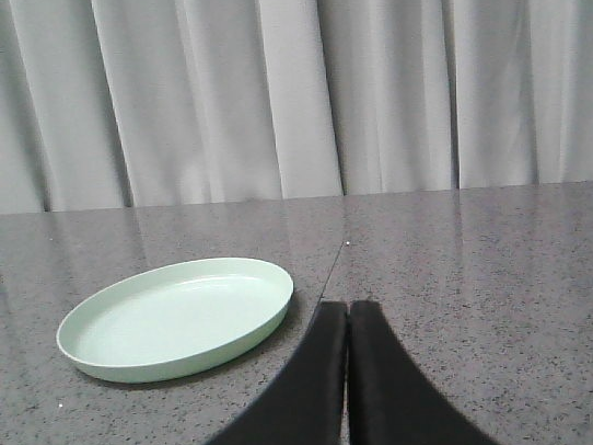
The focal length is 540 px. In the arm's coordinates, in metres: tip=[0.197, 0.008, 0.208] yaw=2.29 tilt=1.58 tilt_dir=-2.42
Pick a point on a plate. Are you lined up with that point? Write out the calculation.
Plate: at (176, 318)
Going straight down, the gripper lands: below the picture
Gap right in the picture ≈ -0.161 m
Gap up in the picture ≈ 0.302 m
Picture right, in the arm's axes = (cos(yaw), sin(yaw)) = (cos(2.29), sin(2.29)) = (-0.659, 0.752)
Picture up, in the arm's axes = (-sin(yaw), cos(yaw)) = (-0.752, -0.659)
Move = gap right × picture right + gap up × picture up = -0.161 × (-0.659, 0.752) + 0.302 × (-0.752, -0.659) = (-0.121, -0.320) m
Target = tip + move = (0.197, 0.008) + (-0.121, -0.320) = (0.076, -0.312) m
Length of the move = √((-0.121)² + (-0.320)²) = 0.342 m
Lined up (within 0.02 m)? 0.342 ≥ 0.02, so no
